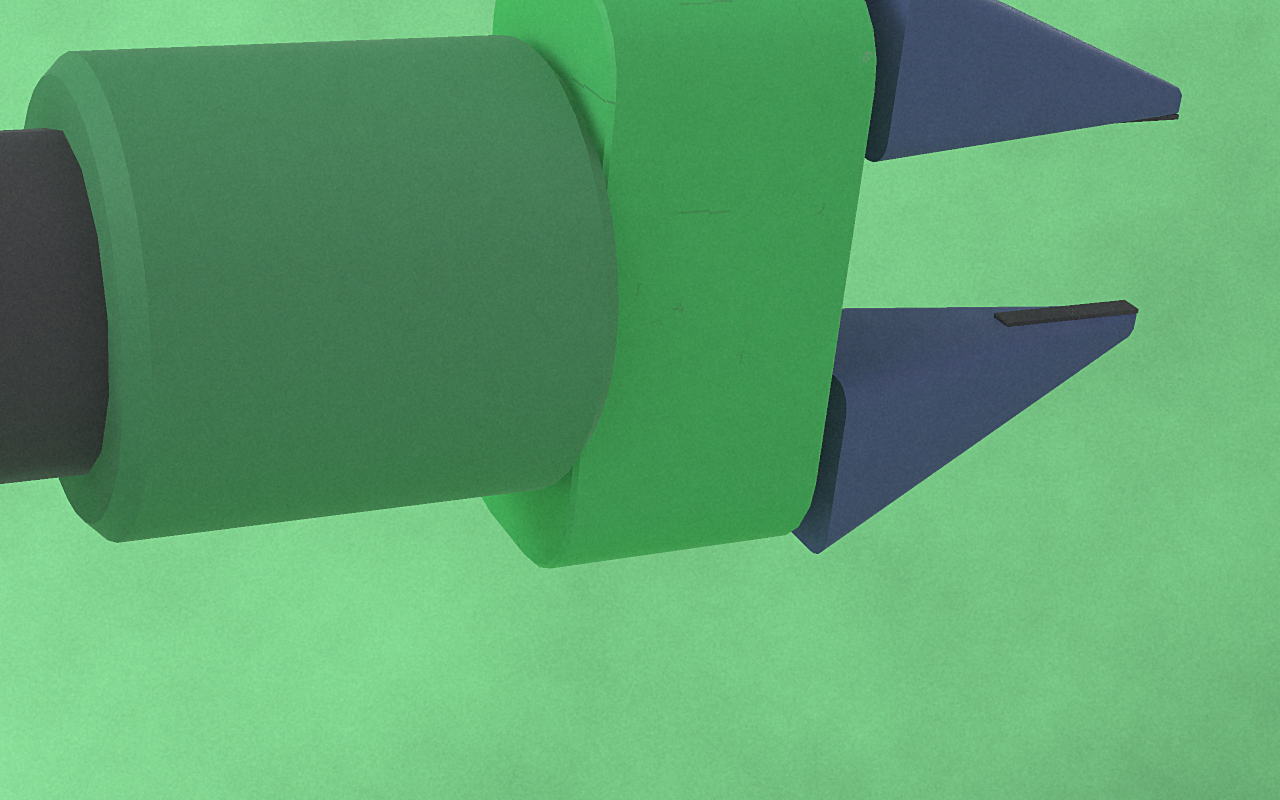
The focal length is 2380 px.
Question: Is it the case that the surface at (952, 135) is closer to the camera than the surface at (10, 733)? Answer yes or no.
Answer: Yes

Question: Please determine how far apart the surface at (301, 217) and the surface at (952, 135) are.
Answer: 109 millimetres

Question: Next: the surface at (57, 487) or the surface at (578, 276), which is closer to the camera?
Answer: The surface at (578, 276)

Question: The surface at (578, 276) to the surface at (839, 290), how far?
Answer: 51 millimetres

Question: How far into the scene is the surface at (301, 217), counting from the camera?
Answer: 312 millimetres

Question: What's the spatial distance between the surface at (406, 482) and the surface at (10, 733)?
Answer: 175 millimetres

